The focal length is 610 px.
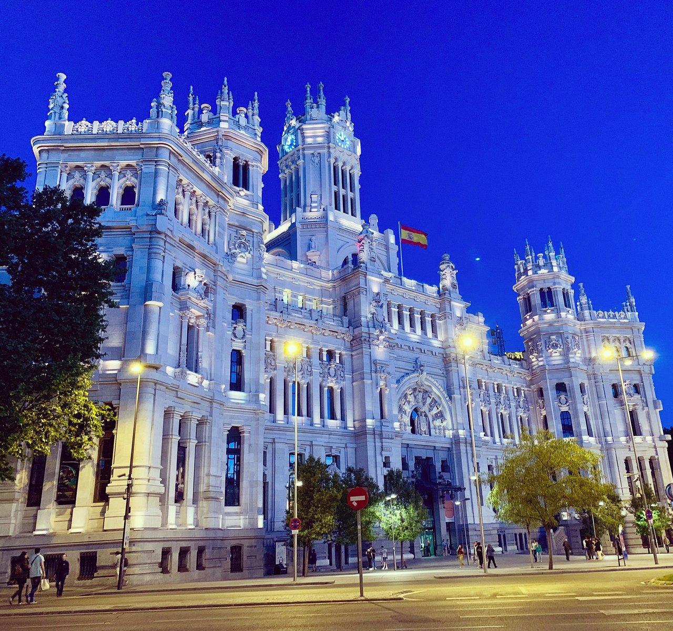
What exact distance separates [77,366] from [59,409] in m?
3.27

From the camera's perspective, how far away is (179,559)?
38875 millimetres

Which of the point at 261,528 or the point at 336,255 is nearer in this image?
the point at 261,528

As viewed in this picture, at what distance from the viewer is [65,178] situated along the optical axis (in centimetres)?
4359

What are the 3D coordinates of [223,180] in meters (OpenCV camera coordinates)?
(-9.43, -11.30, 51.25)

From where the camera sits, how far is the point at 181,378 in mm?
41938

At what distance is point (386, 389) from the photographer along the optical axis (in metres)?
63.8

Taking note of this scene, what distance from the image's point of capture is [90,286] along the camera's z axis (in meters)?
31.6

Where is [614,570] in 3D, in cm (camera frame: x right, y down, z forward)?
(1611, 1479, 3553)

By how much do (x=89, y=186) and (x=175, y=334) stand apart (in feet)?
40.1

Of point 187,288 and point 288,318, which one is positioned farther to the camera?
point 288,318

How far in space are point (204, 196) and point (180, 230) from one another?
5.79 meters

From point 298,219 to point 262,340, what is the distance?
3024cm

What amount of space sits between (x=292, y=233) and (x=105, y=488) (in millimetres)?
47220

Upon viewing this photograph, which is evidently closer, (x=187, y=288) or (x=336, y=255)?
(x=187, y=288)

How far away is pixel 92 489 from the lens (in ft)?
119

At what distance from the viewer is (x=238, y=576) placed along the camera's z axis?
1660 inches

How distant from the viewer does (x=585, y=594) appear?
20.5 m

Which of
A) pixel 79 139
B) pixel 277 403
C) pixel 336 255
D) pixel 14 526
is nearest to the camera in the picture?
pixel 14 526

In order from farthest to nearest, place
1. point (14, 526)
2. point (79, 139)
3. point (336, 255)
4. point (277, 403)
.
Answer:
point (336, 255) → point (277, 403) → point (79, 139) → point (14, 526)

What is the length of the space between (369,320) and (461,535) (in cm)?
2494

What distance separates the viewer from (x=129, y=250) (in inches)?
1647

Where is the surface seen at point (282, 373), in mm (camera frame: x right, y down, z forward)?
(-5129, 5451, 57750)
